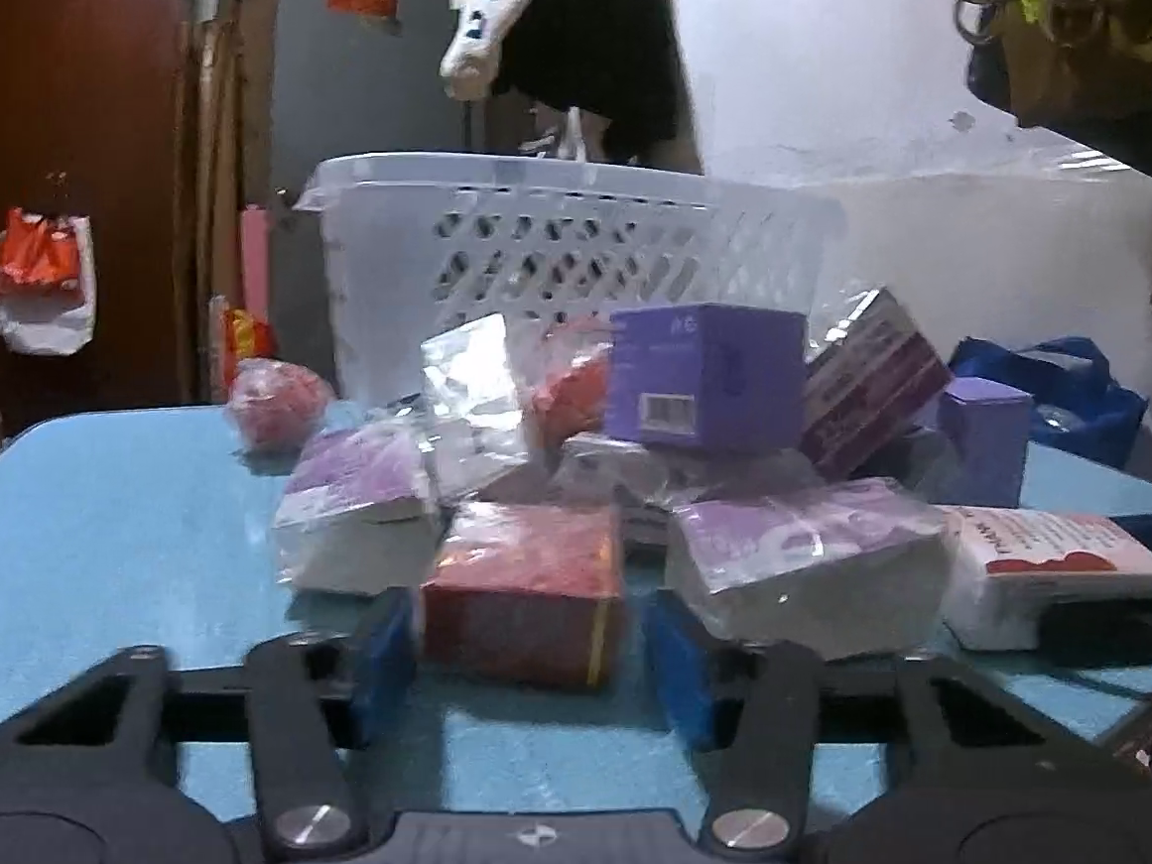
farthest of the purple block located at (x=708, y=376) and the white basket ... white basket
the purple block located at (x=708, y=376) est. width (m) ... 0.038
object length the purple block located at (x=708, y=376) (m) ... 0.055
